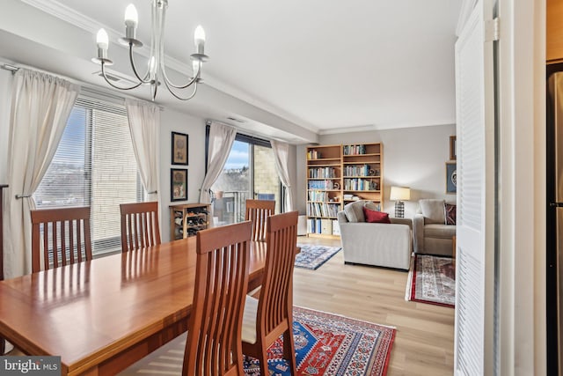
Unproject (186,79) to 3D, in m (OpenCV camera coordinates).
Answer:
(-1.06, -1.22, 3.26)

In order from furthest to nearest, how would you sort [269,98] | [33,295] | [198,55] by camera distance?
[269,98] > [198,55] > [33,295]

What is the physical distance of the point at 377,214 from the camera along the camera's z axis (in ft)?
14.6

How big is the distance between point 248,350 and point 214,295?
0.61m

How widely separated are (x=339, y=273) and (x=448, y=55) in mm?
2834

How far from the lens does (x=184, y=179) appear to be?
399cm

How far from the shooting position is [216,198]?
4680mm

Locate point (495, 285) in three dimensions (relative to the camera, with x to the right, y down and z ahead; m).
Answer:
(0.82, 0.38, 1.12)

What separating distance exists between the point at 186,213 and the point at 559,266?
3432 millimetres

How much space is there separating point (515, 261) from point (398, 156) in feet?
18.1

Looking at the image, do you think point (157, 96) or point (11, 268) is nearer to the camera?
point (11, 268)

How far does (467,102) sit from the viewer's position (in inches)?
56.1

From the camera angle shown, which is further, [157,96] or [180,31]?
[157,96]

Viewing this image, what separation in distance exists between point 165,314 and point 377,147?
609cm

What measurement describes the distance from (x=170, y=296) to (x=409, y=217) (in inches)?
225

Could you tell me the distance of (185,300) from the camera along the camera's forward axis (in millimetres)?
1230

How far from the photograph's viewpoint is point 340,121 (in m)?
5.94

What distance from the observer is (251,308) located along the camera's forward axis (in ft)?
5.85

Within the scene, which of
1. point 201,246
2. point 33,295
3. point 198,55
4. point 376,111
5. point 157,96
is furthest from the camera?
point 376,111

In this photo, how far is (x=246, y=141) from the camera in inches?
216

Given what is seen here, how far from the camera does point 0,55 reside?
2.21 meters

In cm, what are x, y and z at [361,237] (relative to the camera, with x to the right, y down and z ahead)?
(116, 72, 424)

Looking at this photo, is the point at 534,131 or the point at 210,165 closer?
the point at 534,131
